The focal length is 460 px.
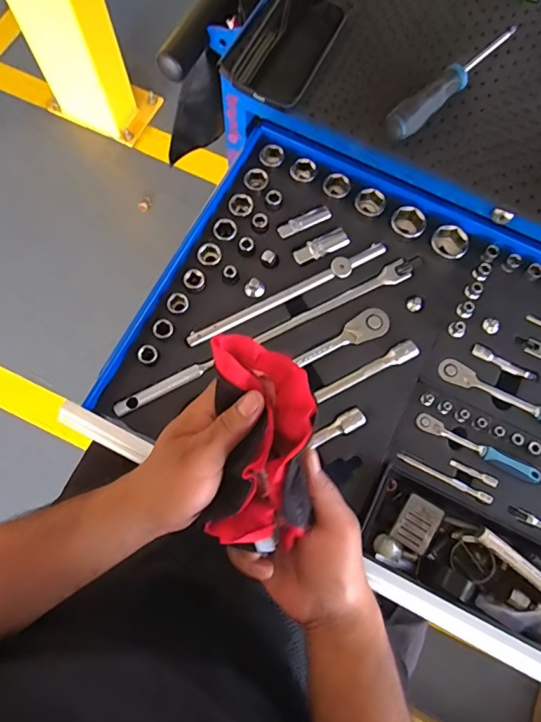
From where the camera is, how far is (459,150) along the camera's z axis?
0.48 meters

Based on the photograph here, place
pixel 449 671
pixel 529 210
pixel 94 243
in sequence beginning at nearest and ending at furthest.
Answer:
pixel 529 210, pixel 449 671, pixel 94 243

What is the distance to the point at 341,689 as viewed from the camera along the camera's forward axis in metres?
0.33

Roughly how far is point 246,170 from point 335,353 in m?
0.25

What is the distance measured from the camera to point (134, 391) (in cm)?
48.2

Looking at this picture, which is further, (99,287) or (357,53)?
(99,287)

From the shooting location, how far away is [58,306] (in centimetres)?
182.4

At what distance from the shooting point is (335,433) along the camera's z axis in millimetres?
479

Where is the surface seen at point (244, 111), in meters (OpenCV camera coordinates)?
(-0.032, -0.298, 0.555)

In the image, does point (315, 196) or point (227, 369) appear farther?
point (315, 196)

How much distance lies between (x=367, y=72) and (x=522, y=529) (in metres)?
0.50

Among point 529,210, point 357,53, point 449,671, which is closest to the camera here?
point 529,210

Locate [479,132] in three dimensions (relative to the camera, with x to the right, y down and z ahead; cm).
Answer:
(22.2, -24.2, 49.3)

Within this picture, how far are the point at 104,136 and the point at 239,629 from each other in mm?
1750

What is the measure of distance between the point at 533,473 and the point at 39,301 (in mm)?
1770

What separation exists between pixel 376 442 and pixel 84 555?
11.29 inches

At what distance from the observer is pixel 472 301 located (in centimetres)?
52.4

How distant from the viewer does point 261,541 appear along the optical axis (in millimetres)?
324

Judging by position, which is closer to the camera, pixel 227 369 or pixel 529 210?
pixel 227 369

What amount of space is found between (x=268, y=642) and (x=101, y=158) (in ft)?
5.67

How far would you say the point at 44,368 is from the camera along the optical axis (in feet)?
6.04

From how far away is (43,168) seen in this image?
166.2 centimetres

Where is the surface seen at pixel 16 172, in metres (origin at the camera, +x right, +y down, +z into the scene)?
(-0.906, -0.672, 1.658)
